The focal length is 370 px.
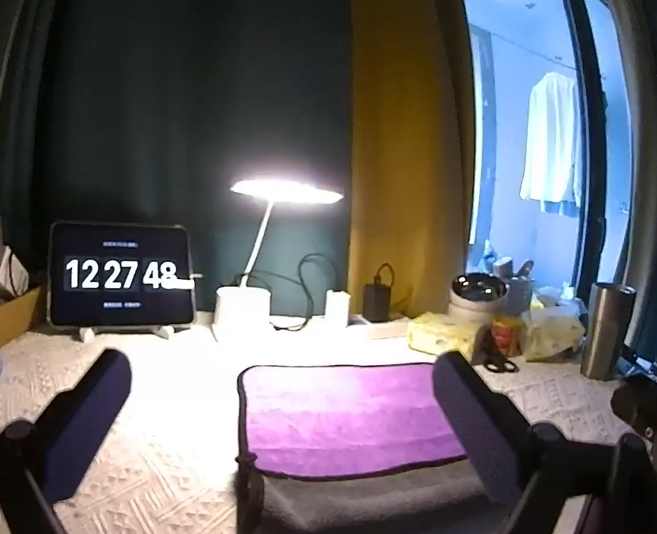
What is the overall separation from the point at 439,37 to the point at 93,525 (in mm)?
884

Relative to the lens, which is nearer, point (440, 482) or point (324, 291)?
point (440, 482)

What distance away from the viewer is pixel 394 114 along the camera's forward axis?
662 mm

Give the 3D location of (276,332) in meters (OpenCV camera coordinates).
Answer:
(-0.093, 0.118, 0.643)

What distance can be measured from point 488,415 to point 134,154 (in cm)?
65.8

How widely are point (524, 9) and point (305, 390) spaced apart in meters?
3.18

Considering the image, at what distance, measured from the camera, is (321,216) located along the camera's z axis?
0.67 metres

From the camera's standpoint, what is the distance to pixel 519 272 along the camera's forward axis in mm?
745

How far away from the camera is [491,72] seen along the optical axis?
2242 mm

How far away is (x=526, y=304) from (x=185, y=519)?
29.31 inches

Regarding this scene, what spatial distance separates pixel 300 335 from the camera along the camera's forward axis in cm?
64.5

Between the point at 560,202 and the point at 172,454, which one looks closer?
the point at 172,454

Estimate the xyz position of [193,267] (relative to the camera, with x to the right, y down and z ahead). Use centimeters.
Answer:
(-25.0, 0.2, 64.1)

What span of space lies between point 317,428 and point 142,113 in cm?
58.2

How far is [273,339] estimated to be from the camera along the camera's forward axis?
0.61 metres

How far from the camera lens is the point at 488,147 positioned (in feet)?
7.79

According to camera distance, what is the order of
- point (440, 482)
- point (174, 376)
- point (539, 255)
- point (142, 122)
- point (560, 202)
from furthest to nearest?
point (539, 255) > point (560, 202) > point (142, 122) > point (174, 376) > point (440, 482)

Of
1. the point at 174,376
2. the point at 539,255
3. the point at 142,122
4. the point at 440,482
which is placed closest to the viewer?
the point at 440,482

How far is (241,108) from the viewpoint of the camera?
59.5cm

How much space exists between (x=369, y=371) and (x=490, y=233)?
7.522 ft

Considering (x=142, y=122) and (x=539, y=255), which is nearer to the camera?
(x=142, y=122)

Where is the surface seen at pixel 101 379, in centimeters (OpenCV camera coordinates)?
(-6.1, 3.2, 8.2)

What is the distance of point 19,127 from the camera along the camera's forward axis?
44.2cm
